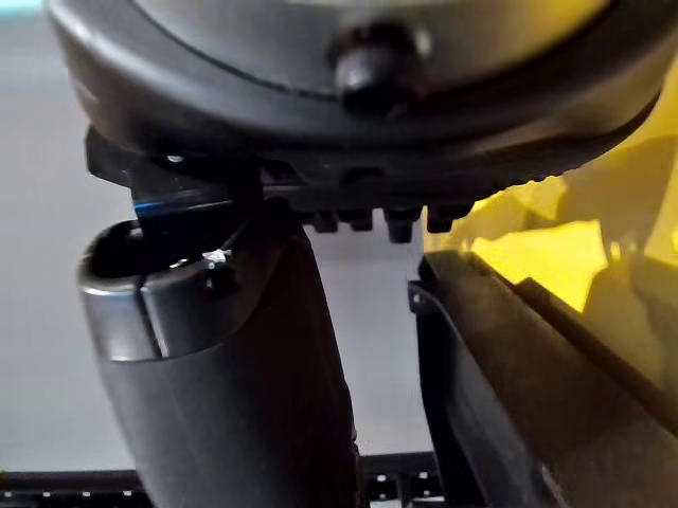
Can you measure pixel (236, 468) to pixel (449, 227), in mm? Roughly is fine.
110

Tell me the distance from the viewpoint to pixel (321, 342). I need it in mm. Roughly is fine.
81

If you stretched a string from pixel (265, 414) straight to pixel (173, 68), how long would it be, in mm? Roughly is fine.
64

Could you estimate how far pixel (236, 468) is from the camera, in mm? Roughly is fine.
63

